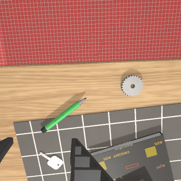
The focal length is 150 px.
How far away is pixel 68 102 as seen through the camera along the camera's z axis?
0.961 ft

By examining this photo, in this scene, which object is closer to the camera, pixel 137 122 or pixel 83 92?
pixel 83 92

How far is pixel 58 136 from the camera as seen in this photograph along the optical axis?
1.007ft

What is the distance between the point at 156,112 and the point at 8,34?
940 millimetres

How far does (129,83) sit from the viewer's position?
283mm

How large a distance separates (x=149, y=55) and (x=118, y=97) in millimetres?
792

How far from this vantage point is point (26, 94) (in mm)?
283

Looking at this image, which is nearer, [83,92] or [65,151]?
[83,92]

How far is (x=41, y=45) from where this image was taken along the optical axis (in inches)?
36.29

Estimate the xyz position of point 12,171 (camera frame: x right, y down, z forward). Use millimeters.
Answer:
(-172, 179, 323)

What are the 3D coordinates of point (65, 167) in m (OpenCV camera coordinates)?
(-0.054, 0.167, 0.326)

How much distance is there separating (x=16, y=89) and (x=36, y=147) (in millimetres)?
127

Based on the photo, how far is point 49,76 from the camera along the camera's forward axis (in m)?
0.28

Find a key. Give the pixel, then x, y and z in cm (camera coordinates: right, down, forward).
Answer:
(53, 161), at (-7.9, 14.9, 31.7)

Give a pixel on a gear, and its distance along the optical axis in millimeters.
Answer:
[135,87], 285 millimeters

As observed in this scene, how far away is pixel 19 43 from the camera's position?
90.9 centimetres

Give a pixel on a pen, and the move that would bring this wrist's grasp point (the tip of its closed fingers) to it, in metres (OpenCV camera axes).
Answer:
(62, 115), offset (0.000, -0.008, 0.119)

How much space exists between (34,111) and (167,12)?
99.0cm

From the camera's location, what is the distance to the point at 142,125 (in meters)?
0.31
